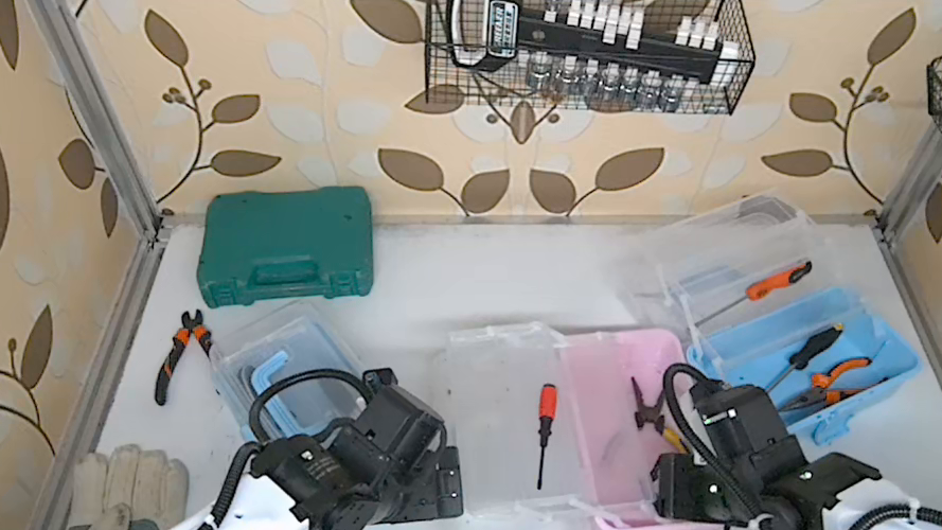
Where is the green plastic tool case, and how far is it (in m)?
(262, 245), 1.158 m
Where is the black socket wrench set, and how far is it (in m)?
(583, 52), 0.867 m
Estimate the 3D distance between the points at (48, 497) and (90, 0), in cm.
63.3
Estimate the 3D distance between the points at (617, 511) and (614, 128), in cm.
56.1
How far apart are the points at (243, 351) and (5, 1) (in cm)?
49.6
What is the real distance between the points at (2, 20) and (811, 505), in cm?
99.4
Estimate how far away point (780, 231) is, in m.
1.08
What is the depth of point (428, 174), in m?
1.20
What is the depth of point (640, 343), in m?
1.01
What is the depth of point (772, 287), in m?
1.03
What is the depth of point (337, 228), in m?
1.18
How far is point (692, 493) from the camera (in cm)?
78.6
